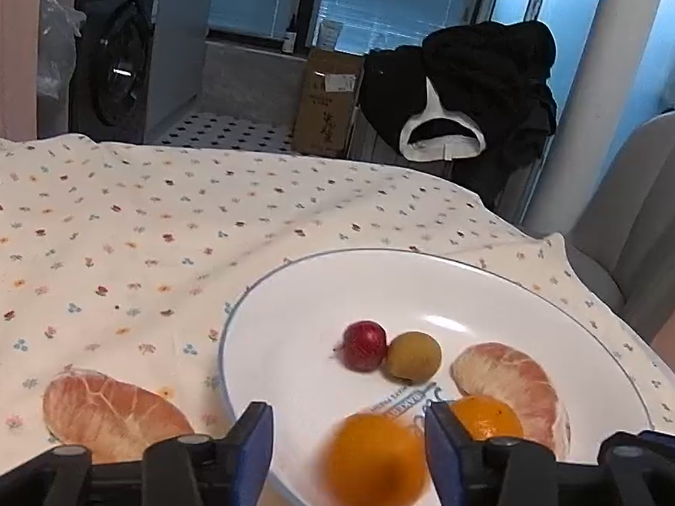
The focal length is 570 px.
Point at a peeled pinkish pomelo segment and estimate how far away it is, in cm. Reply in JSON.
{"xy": [500, 371], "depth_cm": 28.5}
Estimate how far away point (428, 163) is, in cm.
124.3
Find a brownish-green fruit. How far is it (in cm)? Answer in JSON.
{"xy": [415, 357], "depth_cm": 27.9}
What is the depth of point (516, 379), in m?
0.28
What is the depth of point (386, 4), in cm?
253.8
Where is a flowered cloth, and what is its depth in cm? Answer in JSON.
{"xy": [111, 260], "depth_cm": 32.3}
